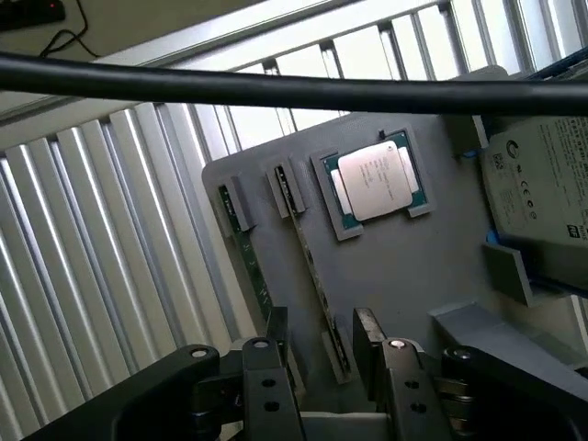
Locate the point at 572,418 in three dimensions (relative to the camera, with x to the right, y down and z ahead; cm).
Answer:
(5.7, 4.0, 7.4)

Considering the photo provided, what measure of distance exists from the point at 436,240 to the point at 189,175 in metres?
0.17

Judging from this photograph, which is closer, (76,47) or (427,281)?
(427,281)

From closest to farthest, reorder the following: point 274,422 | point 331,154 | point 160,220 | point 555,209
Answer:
1. point 274,422
2. point 555,209
3. point 331,154
4. point 160,220

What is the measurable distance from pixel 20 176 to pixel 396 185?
0.854 feet

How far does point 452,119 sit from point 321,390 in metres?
0.20

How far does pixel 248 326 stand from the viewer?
0.837 feet

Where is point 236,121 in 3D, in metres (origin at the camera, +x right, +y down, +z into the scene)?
(-0.038, -0.070, 0.244)

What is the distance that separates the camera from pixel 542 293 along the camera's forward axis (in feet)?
0.66

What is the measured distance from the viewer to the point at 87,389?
26.6cm

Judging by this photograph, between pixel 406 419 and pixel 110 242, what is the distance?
0.24 m

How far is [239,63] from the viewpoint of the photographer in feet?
0.79

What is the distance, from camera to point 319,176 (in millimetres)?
225

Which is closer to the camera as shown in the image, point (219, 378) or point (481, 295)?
point (219, 378)

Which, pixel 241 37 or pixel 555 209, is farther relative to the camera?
pixel 241 37

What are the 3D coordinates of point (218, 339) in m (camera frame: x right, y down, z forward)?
(-0.054, 0.082, 0.259)

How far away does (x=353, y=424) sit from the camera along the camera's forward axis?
0.264ft

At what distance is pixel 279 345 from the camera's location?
4.47 inches

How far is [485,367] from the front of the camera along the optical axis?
3.78 inches

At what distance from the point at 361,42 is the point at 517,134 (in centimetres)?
11.6

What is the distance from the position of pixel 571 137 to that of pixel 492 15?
133 mm

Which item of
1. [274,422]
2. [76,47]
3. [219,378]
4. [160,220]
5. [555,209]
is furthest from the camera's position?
[76,47]

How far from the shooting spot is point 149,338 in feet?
0.86
